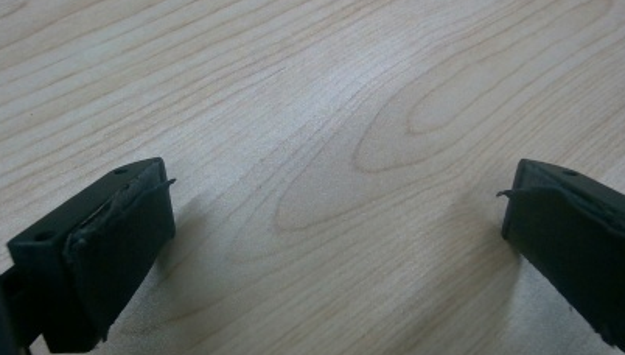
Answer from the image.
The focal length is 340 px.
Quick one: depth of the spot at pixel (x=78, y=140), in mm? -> 107mm
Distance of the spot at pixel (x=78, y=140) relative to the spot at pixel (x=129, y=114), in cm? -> 1.8cm
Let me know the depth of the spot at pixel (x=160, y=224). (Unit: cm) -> 7.9cm
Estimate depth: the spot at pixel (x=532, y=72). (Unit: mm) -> 120mm
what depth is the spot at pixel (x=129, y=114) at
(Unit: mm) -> 111mm
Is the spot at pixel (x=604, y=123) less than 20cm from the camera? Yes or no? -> yes
